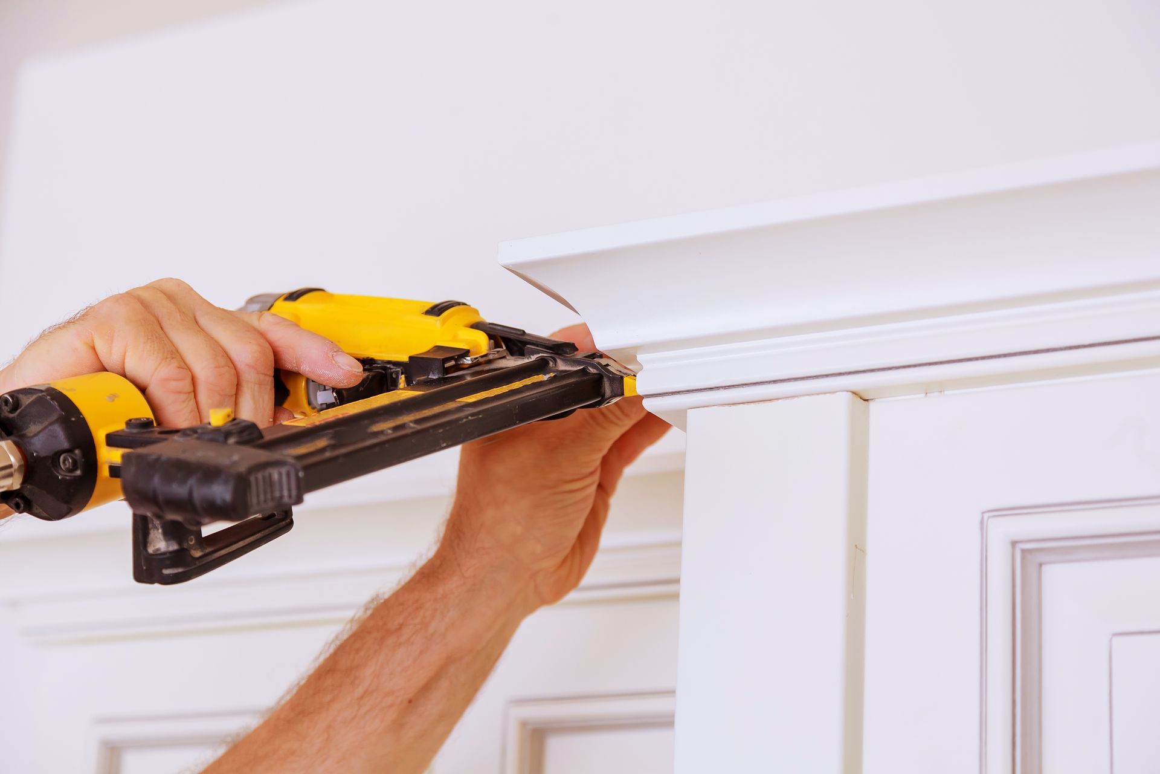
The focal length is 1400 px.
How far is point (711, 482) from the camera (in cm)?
56.8
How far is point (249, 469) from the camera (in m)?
0.462
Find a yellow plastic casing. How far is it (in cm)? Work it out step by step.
Pixel: (377, 329)
Opposite edges: (275, 314), (481, 320)
Size in the image = √((481 − 275)² + (320 − 314)²) = 206 px
True size ≈ 10.5 cm
Distance from the camera = focal length × true size ÷ size in the image = 1400 × 10.5 ÷ 206 = 71.4 cm
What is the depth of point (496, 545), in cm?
82.0
